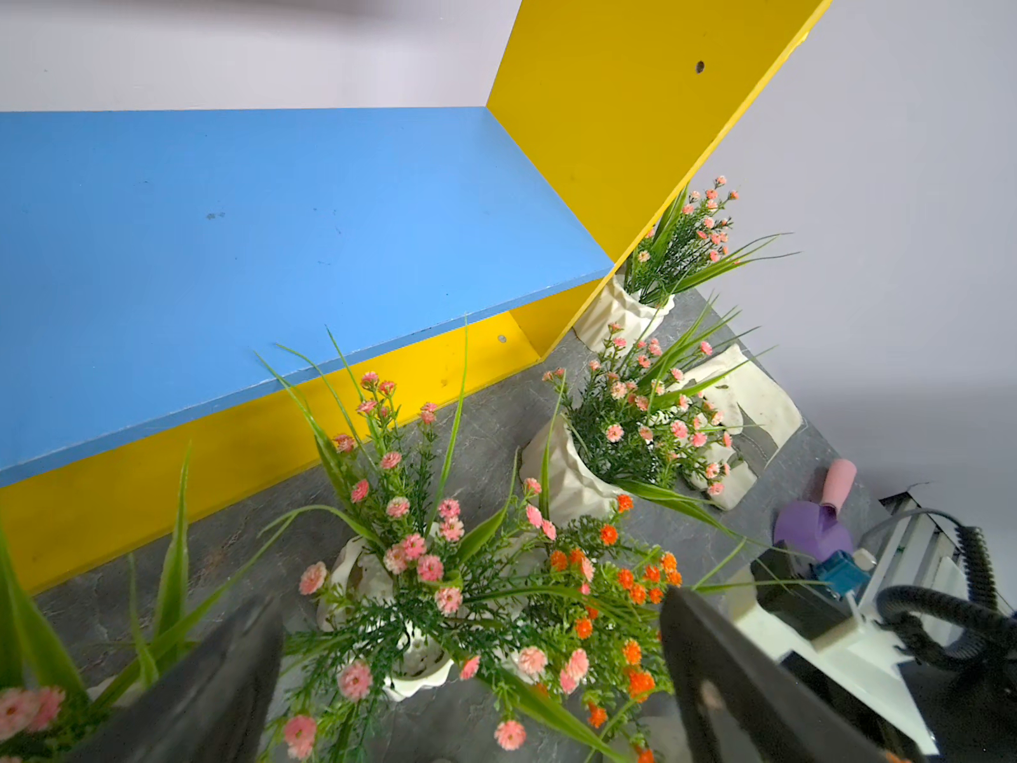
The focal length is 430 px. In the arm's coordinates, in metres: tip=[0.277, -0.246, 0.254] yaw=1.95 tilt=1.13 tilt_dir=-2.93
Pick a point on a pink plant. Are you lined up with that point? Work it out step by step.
Pink plant: pixel (354, 679)
Where the gripper would land if it went straight down: (383, 657)
Offset right in the picture ≈ -0.011 m
Offset up in the picture ≈ -0.008 m
Picture right, in the arm's axes = (cos(yaw), sin(yaw)) = (cos(1.95), sin(1.95)) = (-0.370, 0.929)
Picture up, in the arm's axes = (-sin(yaw), cos(yaw)) = (-0.929, -0.370)
Move = offset right × picture right + offset up × picture up = -0.011 × (-0.370, 0.929) + (-0.008) × (-0.929, -0.370) = (0.012, -0.007) m
Target = tip + move = (0.277, -0.246) + (0.012, -0.007) = (0.289, -0.253) m
Length of the move = √(0.012² + (-0.007)²) = 0.014 m
Lined up (within 0.02 m)? 0.014 < 0.02, so yes
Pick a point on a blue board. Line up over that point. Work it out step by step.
Blue board: pixel (84, 258)
Where the gripper would land if it went straight down: (383, 657)
Offset right in the picture ≈ -0.165 m
Offset up in the picture ≈ 0.151 m
Picture right, in the arm's axes = (cos(yaw), sin(yaw)) = (cos(1.95), sin(1.95)) = (-0.370, 0.929)
Picture up, in the arm's axes = (-sin(yaw), cos(yaw)) = (-0.929, -0.370)
Move = offset right × picture right + offset up × picture up = -0.165 × (-0.370, 0.929) + 0.151 × (-0.929, -0.370) = (-0.079, -0.209) m
Target = tip + move = (0.277, -0.246) + (-0.079, -0.209) = (0.198, -0.455) m
Length of the move = √((-0.079)² + (-0.209)²) = 0.223 m
Lined up to begin with (within 0.02 m)? 0.223 ≥ 0.02, so no
